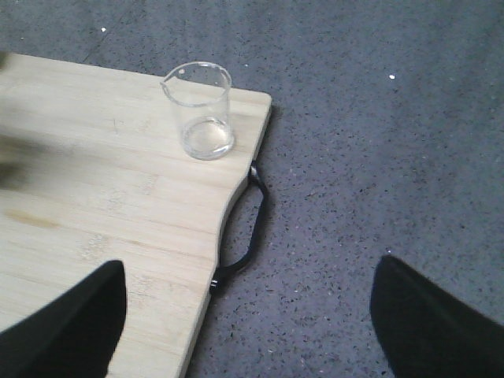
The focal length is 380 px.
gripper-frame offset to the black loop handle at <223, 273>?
left 2.0 cm; down 7.5 cm; forward 11.7 cm
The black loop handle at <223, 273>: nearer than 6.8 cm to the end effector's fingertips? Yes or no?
no
